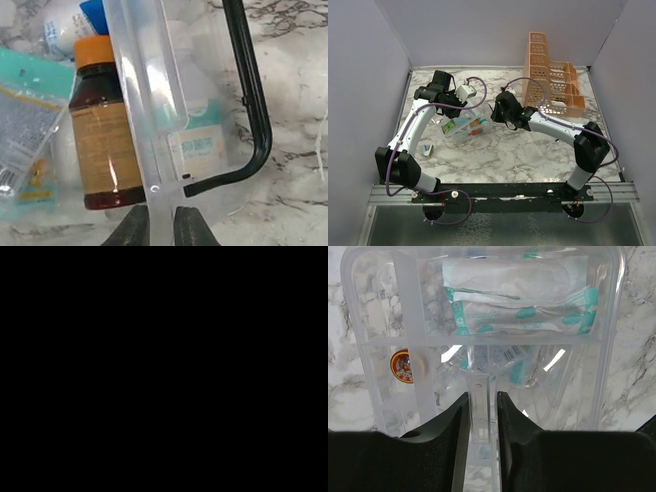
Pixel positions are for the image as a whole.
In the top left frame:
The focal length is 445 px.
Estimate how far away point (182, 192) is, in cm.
15.6
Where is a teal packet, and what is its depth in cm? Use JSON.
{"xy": [13, 124], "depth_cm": 27.7}
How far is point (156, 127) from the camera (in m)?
0.154
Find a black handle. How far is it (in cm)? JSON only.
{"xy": [247, 68], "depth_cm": 18.0}
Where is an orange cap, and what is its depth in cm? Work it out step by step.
Position in the image: (93, 52)
Edges: (90, 36), (95, 63)
Size in pixels = √((95 - 90)² + (63 - 36)²) = 27 px
Real size ≈ 1.5 cm
Depth = focal length × real size / size in pixels = 445 × 1.5 / 27 = 24.7 cm
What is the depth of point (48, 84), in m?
0.276
